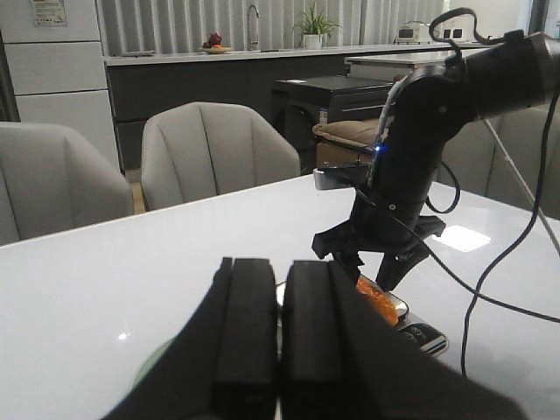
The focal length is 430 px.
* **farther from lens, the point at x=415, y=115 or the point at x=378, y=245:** the point at x=378, y=245
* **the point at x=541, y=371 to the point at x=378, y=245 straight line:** 23.9 cm
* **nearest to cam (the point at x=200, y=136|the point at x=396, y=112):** the point at x=396, y=112
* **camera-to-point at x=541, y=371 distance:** 47.2 cm
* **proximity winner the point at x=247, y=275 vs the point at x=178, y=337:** the point at x=178, y=337
